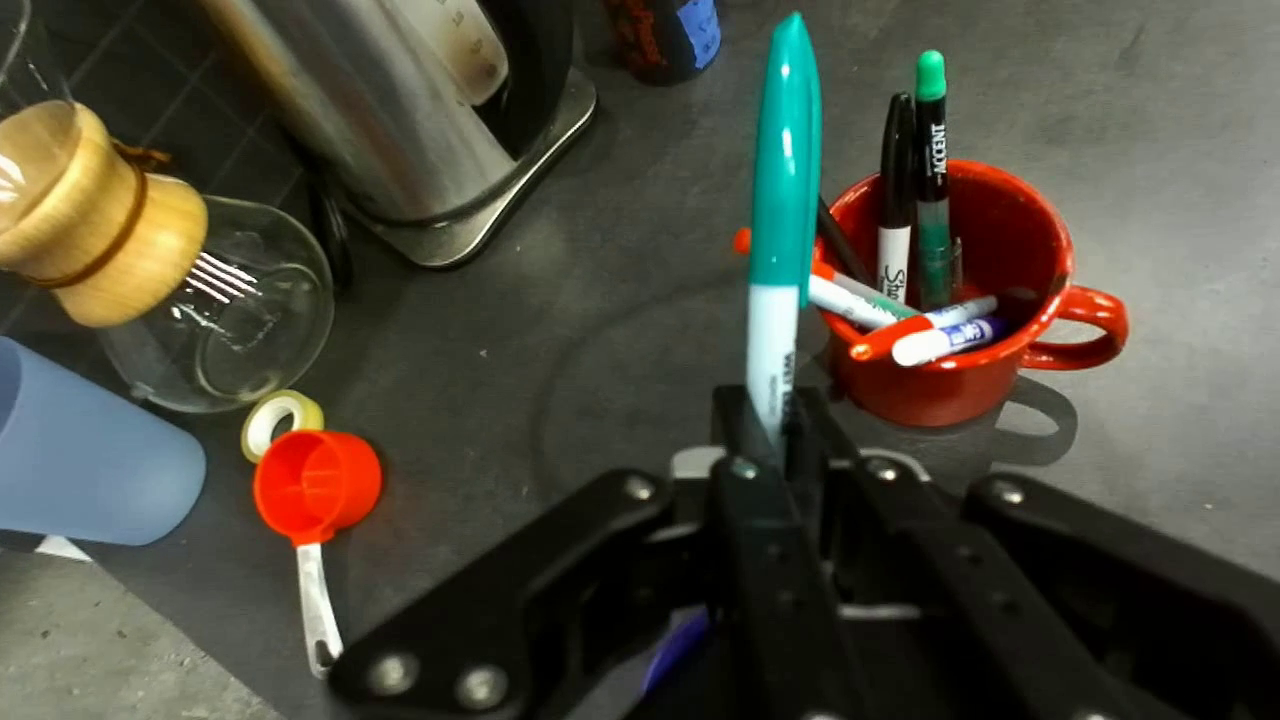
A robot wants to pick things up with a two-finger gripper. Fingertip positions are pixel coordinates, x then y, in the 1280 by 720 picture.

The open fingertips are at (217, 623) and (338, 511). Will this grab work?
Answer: No

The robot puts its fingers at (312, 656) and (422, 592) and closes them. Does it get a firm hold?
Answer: No

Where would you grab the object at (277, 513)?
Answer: [[266, 533], [410, 489]]

